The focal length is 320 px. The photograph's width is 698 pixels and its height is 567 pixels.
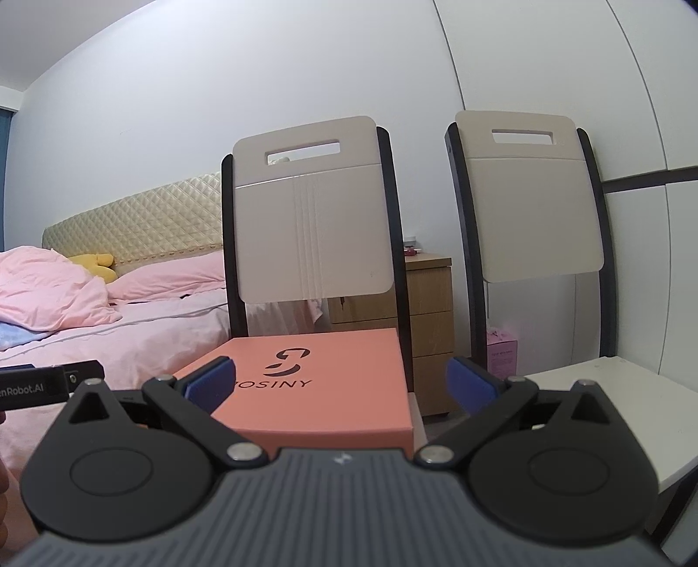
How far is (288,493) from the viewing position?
45 mm

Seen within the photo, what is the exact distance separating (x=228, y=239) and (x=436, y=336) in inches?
27.73

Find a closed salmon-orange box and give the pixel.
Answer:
(325, 384)

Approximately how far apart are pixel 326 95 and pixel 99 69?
1718mm

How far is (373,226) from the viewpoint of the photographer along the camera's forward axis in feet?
1.81

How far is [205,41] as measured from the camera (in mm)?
1368

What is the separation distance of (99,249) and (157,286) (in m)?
0.81

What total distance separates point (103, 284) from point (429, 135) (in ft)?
4.58

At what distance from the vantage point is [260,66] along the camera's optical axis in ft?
4.44

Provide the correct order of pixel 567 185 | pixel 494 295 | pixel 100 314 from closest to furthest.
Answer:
pixel 567 185
pixel 100 314
pixel 494 295

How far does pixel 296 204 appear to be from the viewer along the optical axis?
57.5 centimetres

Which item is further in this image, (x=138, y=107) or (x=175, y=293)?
(x=138, y=107)

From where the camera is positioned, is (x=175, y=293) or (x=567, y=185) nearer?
(x=567, y=185)

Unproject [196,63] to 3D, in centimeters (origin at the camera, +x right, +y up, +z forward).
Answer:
(-79.1, 120.3, 137.8)

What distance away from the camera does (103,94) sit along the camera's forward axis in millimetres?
1431

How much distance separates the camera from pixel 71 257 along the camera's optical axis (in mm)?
1385

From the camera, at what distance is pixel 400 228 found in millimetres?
542

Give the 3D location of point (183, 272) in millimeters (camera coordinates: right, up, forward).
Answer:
(-517, 27, 990)
